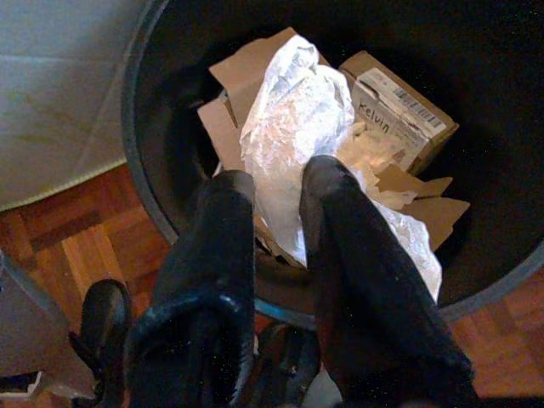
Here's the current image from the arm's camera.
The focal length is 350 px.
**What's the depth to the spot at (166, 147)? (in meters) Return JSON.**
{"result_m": 0.266}

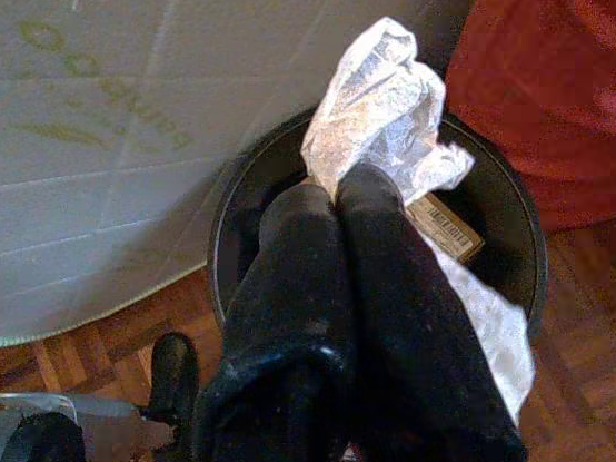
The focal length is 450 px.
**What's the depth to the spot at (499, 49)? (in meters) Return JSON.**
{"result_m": 0.275}

